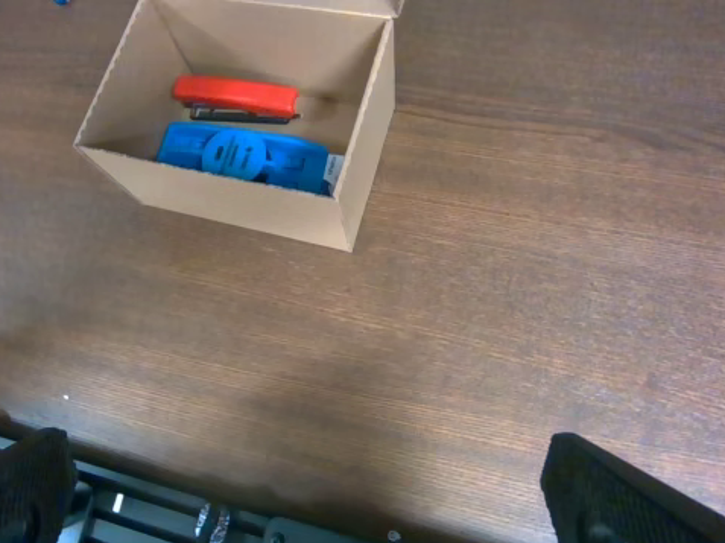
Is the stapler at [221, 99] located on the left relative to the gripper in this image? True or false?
true

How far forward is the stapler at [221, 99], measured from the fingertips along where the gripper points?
Around 0.354m to go.

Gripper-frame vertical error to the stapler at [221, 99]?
The gripper should go 0.032m up.

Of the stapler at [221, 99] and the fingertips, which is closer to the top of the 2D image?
The stapler at [221, 99] is nearer the top of the 2D image than the fingertips.

